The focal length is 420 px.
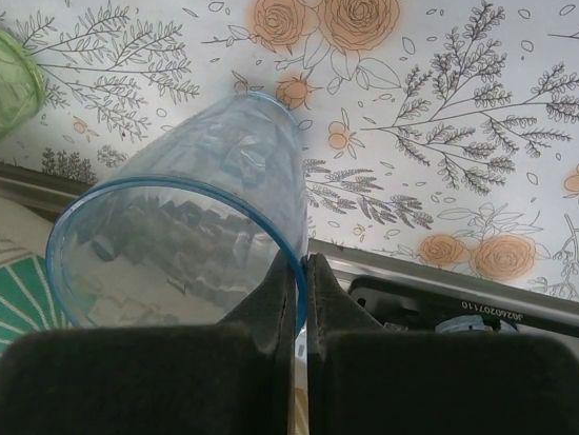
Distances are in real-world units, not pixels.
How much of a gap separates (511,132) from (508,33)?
0.053 metres

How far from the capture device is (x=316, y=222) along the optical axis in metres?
0.282

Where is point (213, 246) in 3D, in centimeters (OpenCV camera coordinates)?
(-3.1, 1.2, 17.0)

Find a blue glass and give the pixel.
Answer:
(192,219)

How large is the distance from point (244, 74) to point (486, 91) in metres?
0.131

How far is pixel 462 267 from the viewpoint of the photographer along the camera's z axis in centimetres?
27.8

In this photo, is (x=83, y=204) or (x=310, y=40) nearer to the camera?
(x=83, y=204)

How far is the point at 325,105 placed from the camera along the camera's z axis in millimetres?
233

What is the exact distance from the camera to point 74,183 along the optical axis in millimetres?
304

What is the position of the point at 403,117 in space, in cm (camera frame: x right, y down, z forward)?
(6.4, -5.6, 22.7)

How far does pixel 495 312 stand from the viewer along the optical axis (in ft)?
0.949

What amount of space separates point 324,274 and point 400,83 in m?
0.142

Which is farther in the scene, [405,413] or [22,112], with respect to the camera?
[22,112]

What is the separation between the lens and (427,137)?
9.10 inches

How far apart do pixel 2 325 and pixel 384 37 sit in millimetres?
259

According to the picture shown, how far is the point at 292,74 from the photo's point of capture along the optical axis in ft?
0.743

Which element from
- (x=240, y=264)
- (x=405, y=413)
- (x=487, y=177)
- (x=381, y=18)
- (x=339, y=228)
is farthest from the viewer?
(x=339, y=228)

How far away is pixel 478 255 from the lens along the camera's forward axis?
0.886 ft
